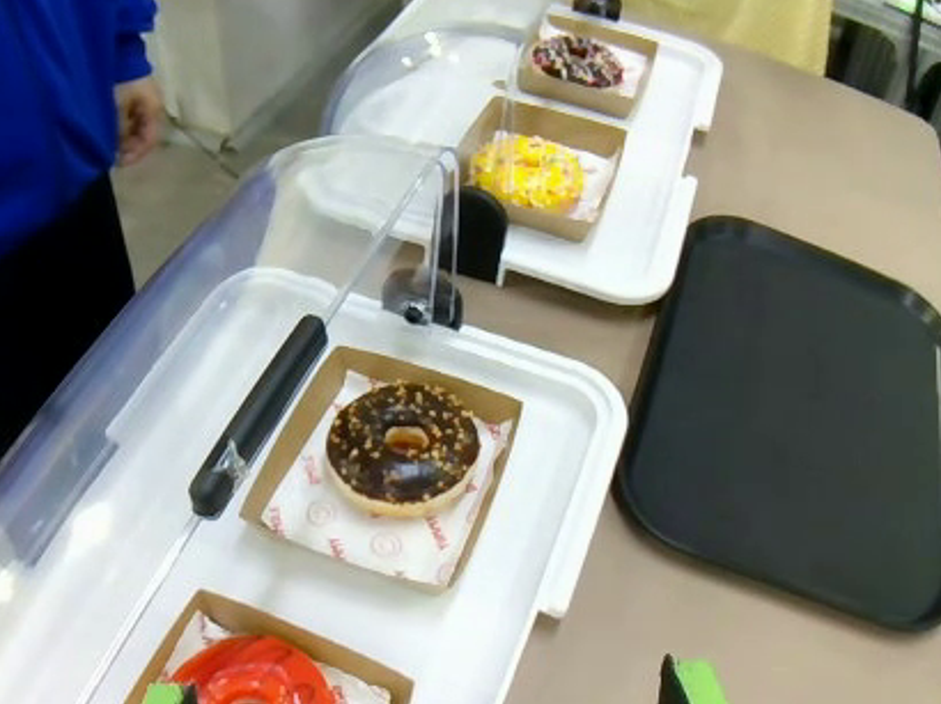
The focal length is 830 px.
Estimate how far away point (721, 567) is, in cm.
48.3
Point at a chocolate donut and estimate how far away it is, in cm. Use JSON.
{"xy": [405, 441], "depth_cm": 50.8}
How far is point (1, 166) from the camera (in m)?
0.650
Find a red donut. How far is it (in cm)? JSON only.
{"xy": [246, 670], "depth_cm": 41.1}
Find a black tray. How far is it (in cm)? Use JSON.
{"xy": [792, 457], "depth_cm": 53.3}
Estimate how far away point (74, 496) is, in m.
0.492
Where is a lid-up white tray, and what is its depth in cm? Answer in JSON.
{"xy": [625, 262], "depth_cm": 63.3}
